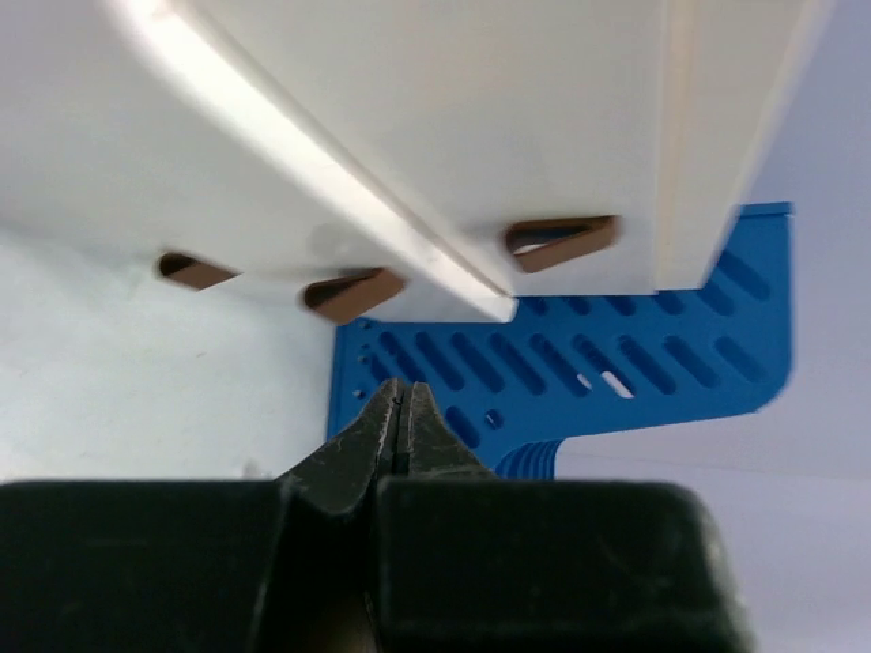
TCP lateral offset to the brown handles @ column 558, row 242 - 2in to the right
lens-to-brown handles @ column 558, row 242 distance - 6in
